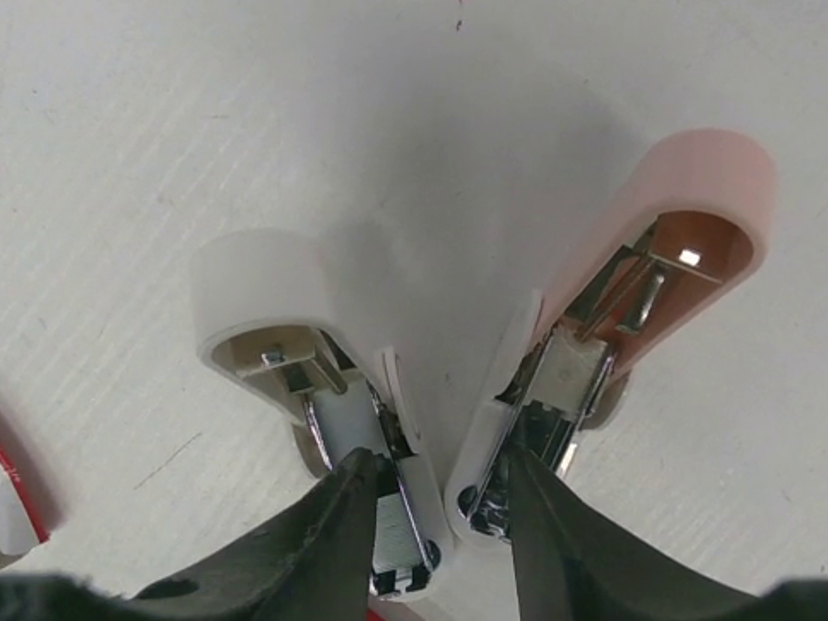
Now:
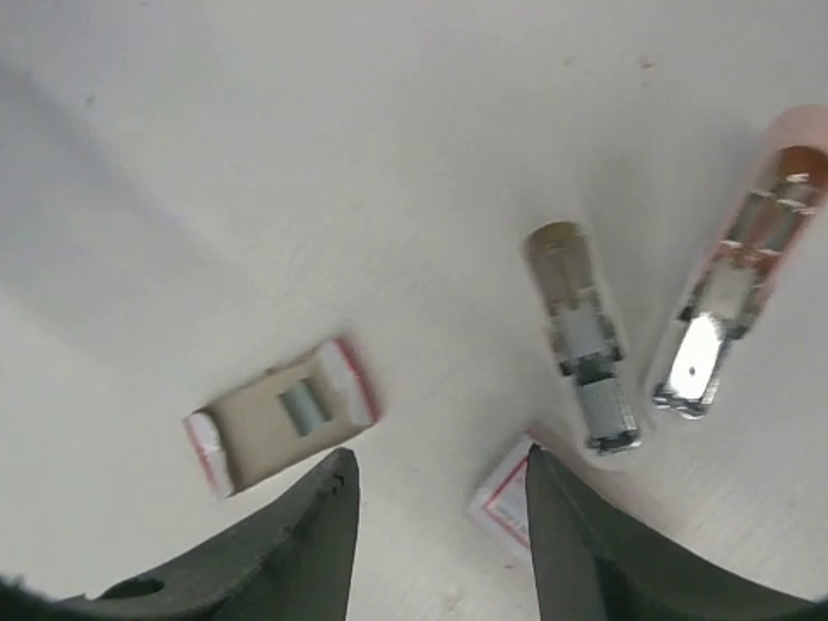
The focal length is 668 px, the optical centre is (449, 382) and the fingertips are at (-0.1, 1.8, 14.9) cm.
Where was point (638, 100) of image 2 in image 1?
[452, 48]
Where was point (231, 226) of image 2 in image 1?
out of view
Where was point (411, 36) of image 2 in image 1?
out of view
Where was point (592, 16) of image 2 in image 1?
out of view
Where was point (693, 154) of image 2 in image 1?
[529, 148]
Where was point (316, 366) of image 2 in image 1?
out of view
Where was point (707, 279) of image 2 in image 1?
[539, 352]
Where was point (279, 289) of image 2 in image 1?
out of view
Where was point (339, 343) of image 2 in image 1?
out of view
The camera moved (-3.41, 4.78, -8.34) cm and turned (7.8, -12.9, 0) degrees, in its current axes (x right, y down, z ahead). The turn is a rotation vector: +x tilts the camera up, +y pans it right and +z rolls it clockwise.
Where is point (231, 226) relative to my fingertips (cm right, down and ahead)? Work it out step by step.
In image 1: out of view, so can't triangulate
Depth by eye ≈ 27.8 cm
Right of the camera = (x - centre x) * depth / focal length = (231 - 449) * 27.8 / 668 = -9.1 cm
Down from the camera = (y - centre y) * depth / focal length = (226 - 382) * 27.8 / 668 = -6.5 cm
From the fingertips = (right, down, depth) - fingertips = (-9.1, -6.5, 27.8) - (-0.1, 1.8, 14.9) = (-9.0, -8.3, 12.9) cm
Would closing now pinch that exact spot? no
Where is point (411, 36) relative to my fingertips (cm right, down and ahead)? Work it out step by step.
In image 1: out of view, so can't triangulate
Depth by eye ≈ 25.8 cm
Right of the camera = (x - centre x) * depth / focal length = (411 - 449) * 25.8 / 668 = -1.5 cm
Down from the camera = (y - centre y) * depth / focal length = (36 - 382) * 25.8 / 668 = -13.4 cm
From the fingertips = (right, down, depth) - fingertips = (-1.5, -13.4, 25.8) - (-0.1, 1.8, 14.9) = (-1.4, -15.2, 10.9) cm
Would closing now pinch that exact spot? no
